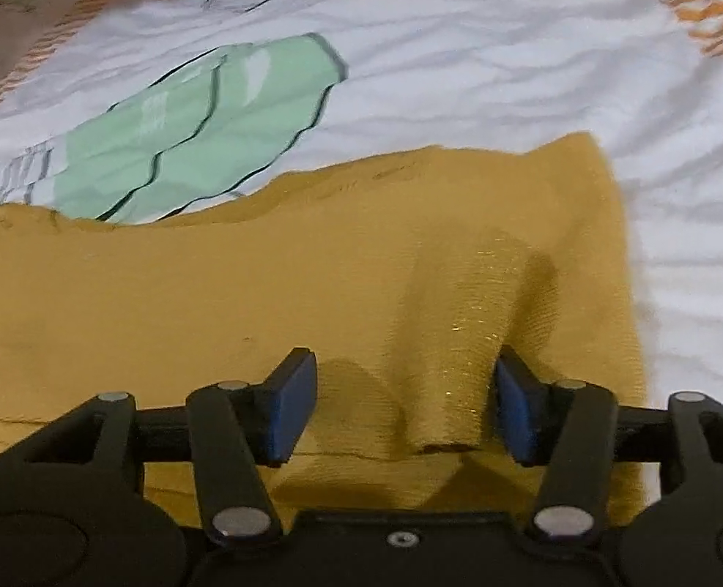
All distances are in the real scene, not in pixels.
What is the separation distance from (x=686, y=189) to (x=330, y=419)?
0.546 ft

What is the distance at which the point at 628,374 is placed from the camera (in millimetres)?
136

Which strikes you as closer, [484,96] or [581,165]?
[581,165]

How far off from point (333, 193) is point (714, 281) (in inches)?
6.10

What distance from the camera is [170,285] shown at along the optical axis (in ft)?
0.680

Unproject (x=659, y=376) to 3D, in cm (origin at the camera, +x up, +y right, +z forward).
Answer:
(-2.6, 8.5, 13.9)

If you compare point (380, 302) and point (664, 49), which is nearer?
point (380, 302)

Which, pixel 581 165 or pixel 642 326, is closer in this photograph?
pixel 642 326

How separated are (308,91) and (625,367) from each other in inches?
10.70

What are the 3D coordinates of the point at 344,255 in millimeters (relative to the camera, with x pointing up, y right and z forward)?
(14, -6, 194)

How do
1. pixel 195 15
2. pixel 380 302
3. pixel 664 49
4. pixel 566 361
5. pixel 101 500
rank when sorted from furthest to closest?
pixel 195 15, pixel 664 49, pixel 380 302, pixel 566 361, pixel 101 500

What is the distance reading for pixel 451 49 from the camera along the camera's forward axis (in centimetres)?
34.3

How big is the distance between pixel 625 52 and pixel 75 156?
1.329 ft

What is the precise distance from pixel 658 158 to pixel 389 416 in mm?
173

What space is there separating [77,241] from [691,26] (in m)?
0.459

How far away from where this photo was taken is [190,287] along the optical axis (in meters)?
0.204

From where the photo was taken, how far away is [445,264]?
176 mm

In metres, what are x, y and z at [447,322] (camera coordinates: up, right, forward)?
(-0.009, 0.025, 0.158)

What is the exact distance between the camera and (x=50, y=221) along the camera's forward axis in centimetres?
29.7

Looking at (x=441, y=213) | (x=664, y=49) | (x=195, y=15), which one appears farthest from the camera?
(x=195, y=15)

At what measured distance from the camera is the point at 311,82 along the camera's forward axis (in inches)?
13.66

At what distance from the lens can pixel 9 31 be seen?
74.6cm

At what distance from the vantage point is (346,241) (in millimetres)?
199
